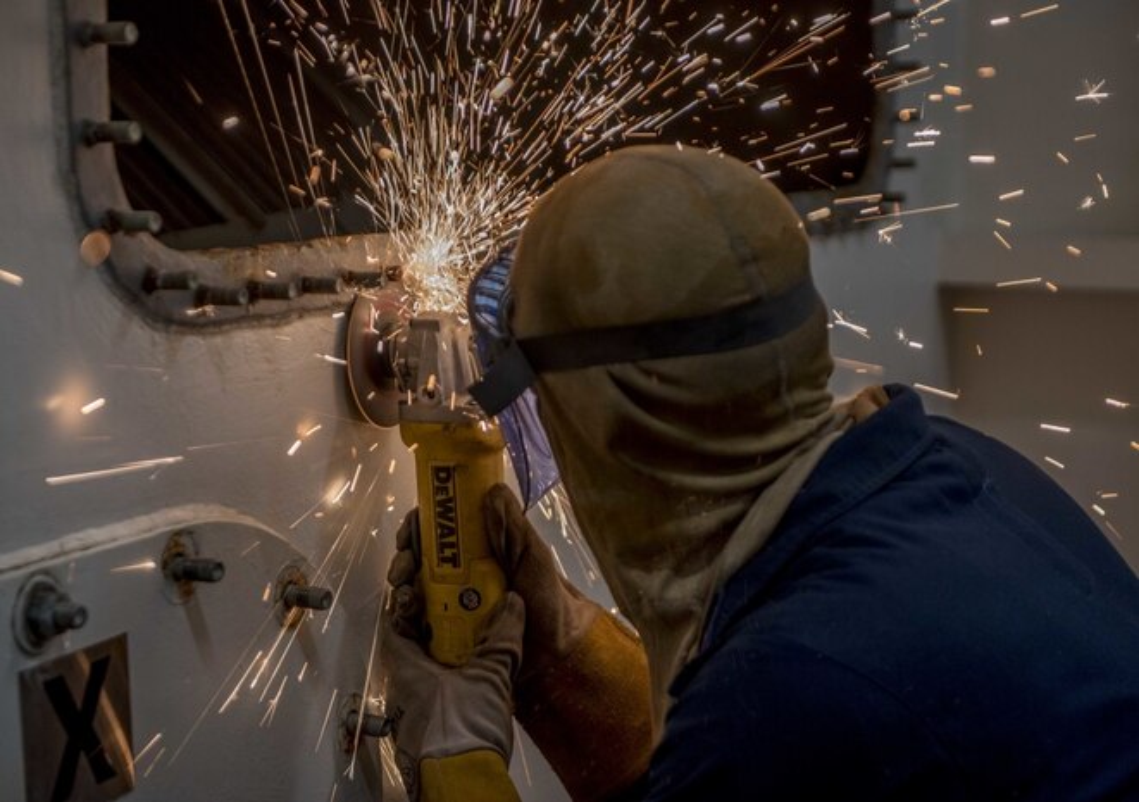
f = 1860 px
The actual distance between the nut on bolt near column 45, row 613 and the tan head covering near column 672, row 416 is close to 0.403 m.
distance from the dewalt grinder near column 443, row 456 to the grinding disc near column 374, row 356 is roughly 0.115 m
Checking the dewalt grinder near column 443, row 456 against the nut on bolt near column 45, row 613, the one with less depth is the nut on bolt.
The distance from the camera to the tan head covering near column 672, row 416 is 1.190 m.
